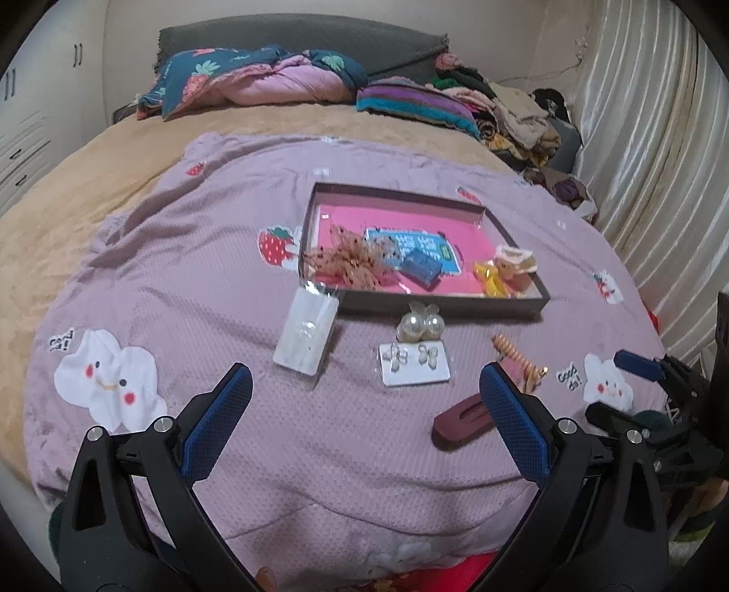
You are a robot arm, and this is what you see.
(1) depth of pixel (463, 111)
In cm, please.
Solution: approx. 111.7 centimeters
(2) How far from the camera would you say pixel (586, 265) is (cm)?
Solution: approx. 45.7 centimeters
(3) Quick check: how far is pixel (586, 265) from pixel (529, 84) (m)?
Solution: approx. 2.221 meters
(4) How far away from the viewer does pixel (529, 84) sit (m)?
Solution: approx. 1.576 meters
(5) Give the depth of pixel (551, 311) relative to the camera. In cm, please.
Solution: approx. 34.4 centimeters
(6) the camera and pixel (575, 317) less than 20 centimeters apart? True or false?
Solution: false
